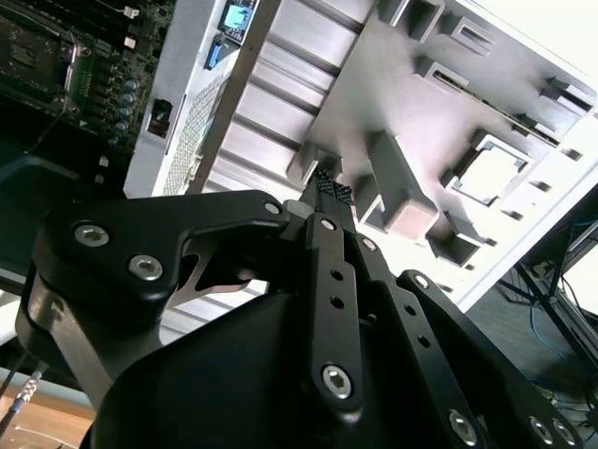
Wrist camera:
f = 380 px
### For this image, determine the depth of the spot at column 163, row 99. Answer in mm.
186

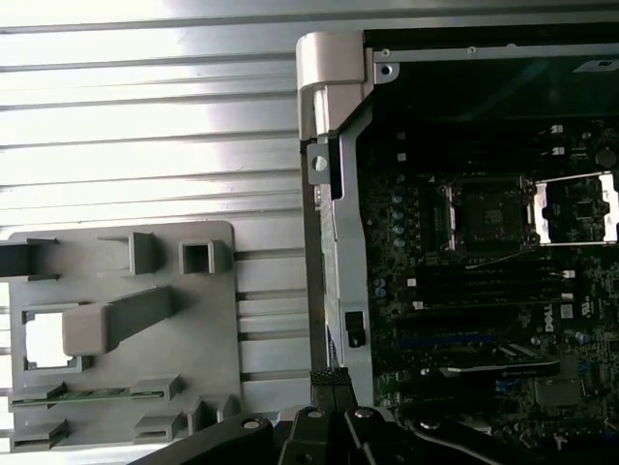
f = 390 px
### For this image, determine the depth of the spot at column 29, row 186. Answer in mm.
380

